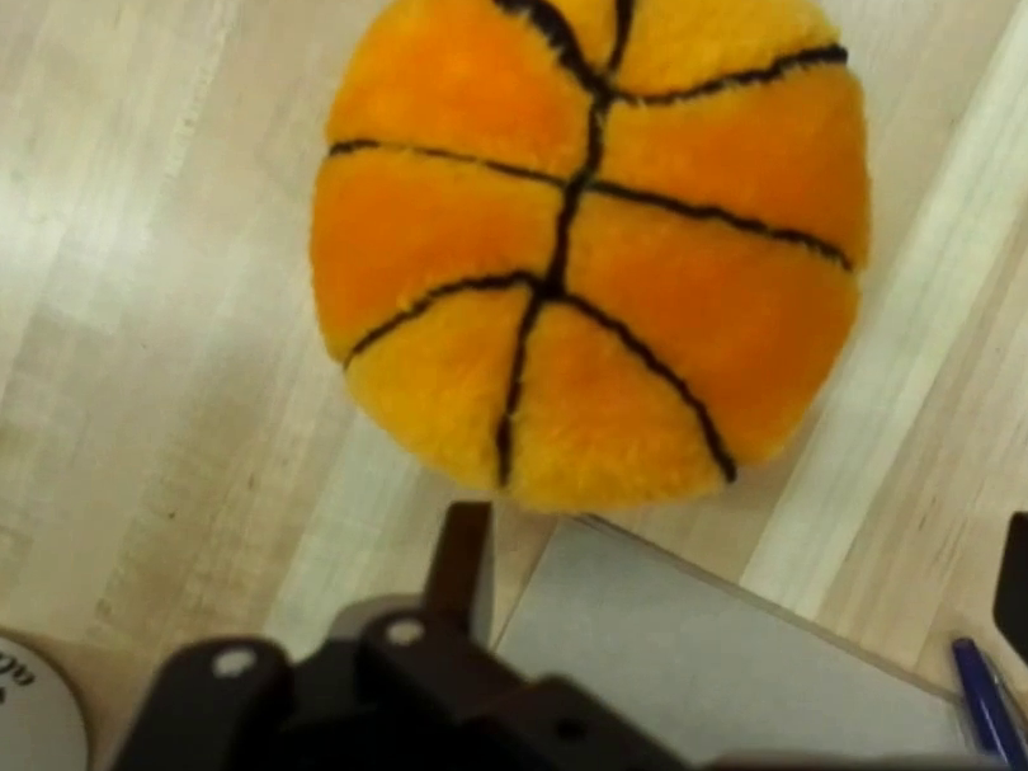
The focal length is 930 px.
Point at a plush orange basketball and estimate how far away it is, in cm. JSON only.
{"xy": [590, 248], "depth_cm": 18.2}
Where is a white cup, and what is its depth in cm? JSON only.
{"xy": [13, 713], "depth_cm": 27.3}
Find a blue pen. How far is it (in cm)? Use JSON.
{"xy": [989, 705], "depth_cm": 27.6}
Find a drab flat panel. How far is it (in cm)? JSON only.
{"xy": [706, 668], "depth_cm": 28.9}
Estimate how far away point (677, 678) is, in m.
0.290
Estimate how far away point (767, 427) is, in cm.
19.8
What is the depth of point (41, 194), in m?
0.289
